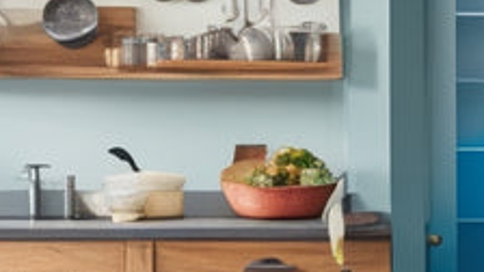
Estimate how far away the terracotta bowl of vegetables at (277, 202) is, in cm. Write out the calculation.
Opposite edges: (221, 189), (332, 193)
True size ≈ 37.3 cm
Apparent size = sqrt((332 - 221)^2 + (193 - 189)^2) = 111 px
Focal length ≈ 1590 px
Depth = focal length * true size / apparent size = 1590 * 37.3 / 111 = 534.3 cm
